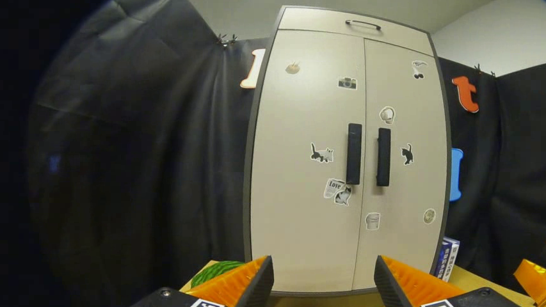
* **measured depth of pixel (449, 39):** 126 centimeters
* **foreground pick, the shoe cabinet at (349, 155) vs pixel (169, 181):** the shoe cabinet at (349, 155)
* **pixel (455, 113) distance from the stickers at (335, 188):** 87 centimeters
